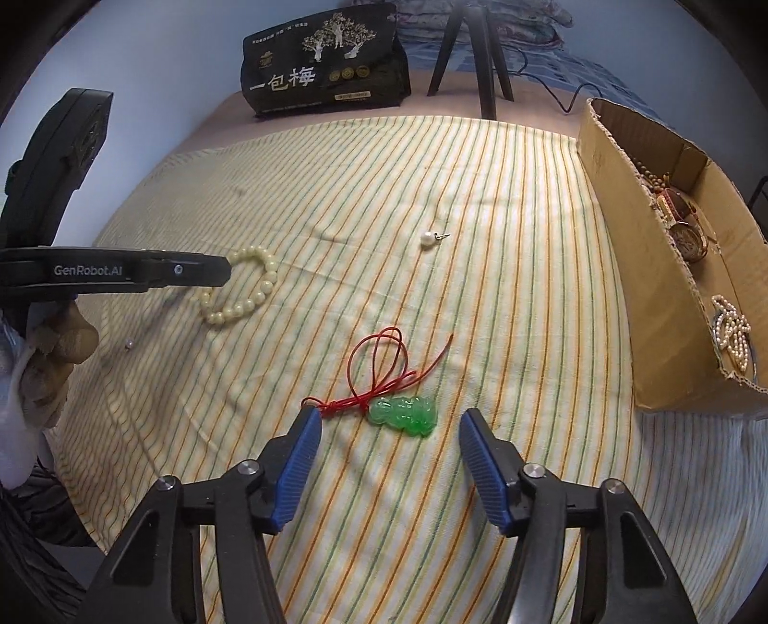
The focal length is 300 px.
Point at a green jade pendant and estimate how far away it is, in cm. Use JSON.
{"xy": [414, 414], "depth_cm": 12.5}
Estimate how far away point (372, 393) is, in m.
0.131
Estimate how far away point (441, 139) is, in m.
0.221
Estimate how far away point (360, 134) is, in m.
0.243
